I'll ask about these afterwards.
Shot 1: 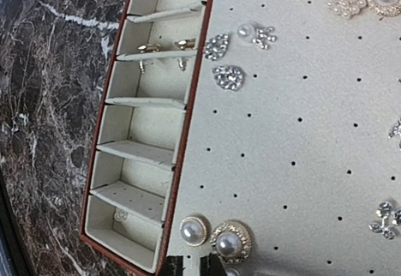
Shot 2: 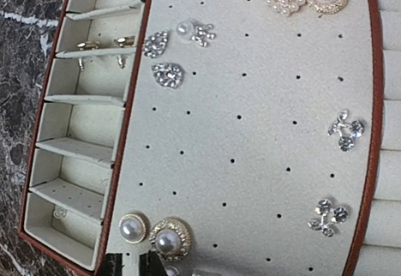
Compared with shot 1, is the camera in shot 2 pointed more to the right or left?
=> right
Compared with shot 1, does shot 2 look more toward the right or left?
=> right
